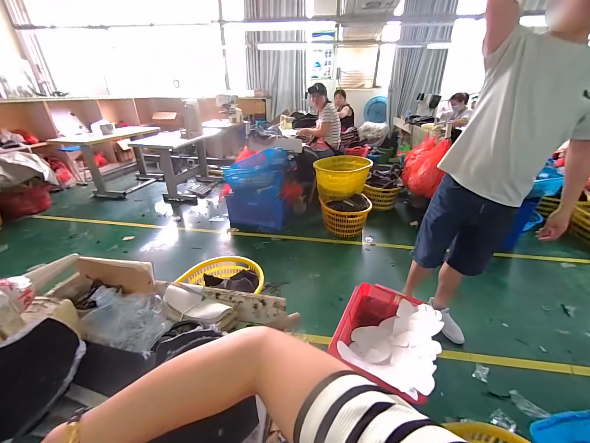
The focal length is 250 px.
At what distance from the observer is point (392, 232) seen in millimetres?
2327

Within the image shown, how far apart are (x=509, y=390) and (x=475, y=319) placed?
491 mm

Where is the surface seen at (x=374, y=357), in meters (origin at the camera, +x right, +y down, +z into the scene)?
(0.276, 0.471, 0.868)

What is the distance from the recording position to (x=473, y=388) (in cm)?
120.2

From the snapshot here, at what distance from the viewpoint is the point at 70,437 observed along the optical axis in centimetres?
22.3

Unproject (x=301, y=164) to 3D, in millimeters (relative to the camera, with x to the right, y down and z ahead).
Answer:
(69, -573, 2538)

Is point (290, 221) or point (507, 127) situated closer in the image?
point (507, 127)

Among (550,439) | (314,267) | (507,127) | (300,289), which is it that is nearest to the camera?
(507,127)

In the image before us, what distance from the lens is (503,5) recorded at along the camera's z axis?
0.78 metres

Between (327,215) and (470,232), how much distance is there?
125.2 cm

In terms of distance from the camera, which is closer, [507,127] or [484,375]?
[507,127]

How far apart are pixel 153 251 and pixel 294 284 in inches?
48.44

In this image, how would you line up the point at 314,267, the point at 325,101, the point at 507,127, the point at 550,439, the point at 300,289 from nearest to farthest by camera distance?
the point at 507,127 < the point at 550,439 < the point at 300,289 < the point at 314,267 < the point at 325,101

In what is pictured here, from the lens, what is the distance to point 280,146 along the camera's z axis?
2.34m

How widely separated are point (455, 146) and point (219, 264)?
1.39 meters

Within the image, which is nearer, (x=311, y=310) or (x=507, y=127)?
(x=507, y=127)

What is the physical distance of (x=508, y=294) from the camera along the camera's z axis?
1792mm

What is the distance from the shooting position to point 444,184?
116.8 cm

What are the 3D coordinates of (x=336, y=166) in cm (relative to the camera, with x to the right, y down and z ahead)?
(43.5, -57.4, 262.0)

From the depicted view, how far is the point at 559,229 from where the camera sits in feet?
3.38

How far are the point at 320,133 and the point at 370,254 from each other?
1.37 meters

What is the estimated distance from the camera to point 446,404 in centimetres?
113.7

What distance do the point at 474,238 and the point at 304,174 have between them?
1.68m
